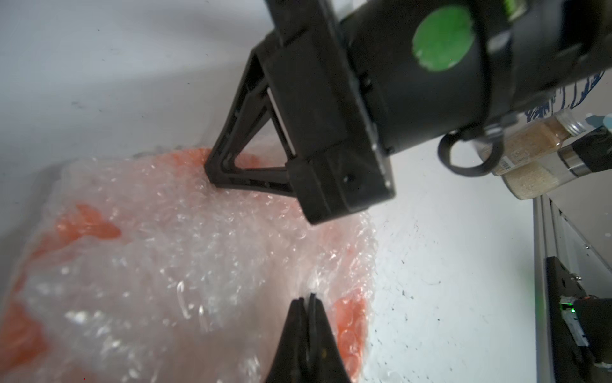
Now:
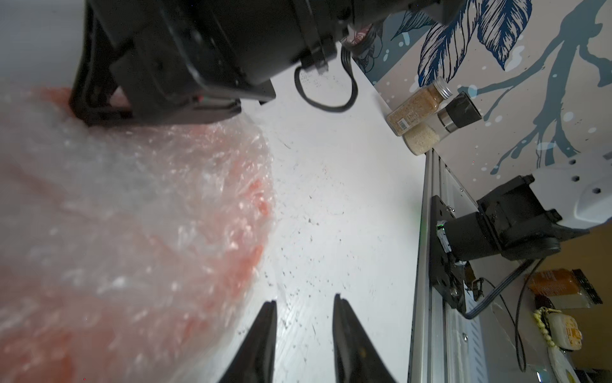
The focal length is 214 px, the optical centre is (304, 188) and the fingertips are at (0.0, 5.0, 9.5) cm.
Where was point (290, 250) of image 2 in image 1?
[385, 333]
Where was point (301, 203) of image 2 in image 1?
[393, 270]
